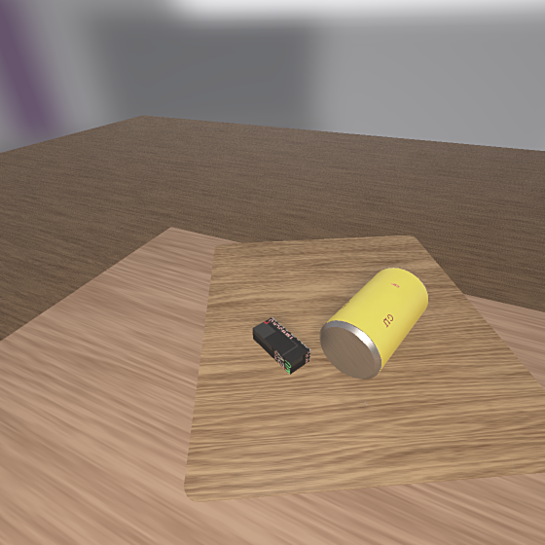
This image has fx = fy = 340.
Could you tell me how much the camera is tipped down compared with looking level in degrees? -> 35
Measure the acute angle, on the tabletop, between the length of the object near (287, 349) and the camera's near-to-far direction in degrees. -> 38
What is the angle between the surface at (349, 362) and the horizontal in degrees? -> 90
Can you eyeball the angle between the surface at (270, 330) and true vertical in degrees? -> 90
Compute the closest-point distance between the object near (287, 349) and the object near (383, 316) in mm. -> 11
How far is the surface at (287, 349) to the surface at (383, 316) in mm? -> 100
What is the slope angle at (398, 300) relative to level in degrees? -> 28
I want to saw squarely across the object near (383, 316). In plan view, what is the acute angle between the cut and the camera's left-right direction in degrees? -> 41
